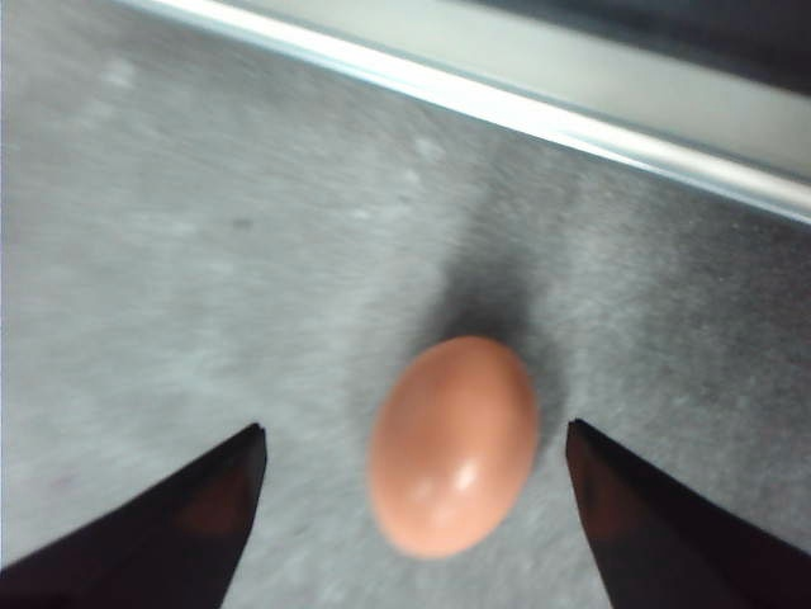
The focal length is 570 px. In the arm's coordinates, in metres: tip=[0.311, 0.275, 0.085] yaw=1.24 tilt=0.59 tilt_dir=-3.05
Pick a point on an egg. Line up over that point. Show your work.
Egg: pixel (454, 434)
Going straight down, the gripper lands at: (440, 434)
Error right in the image ~ 0.003 m
Error up in the image ~ 0.000 m
Image right, in the arm's axes = (cos(yaw), sin(yaw)) = (cos(1.24), sin(1.24)) = (0.325, 0.946)
Image up, in the arm's axes = (-sin(yaw), cos(yaw)) = (-0.946, 0.325)
Move = error right * image right + error up * image up = 0.003 * (0.325, 0.946) + 0.000 * (-0.946, 0.325) = (0.001, 0.003) m
Goal = tip + move = (0.311, 0.275) + (0.001, 0.003) = (0.312, 0.278) m
Distance to move = sqrt(0.001**2 + 0.003**2) = 0.003 m
Lined up before the move (within 0.02 m)? 0.003 < 0.02, so yes
